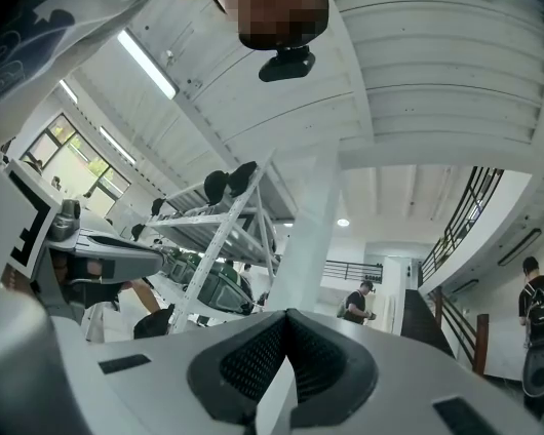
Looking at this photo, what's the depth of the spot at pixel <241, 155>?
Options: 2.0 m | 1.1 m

2.0 m

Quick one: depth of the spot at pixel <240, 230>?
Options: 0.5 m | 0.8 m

0.8 m

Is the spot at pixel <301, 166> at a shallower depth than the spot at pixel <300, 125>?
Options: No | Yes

No

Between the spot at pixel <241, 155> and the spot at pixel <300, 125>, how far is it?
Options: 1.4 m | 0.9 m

0.9 m

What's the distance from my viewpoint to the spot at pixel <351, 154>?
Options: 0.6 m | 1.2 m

1.2 m

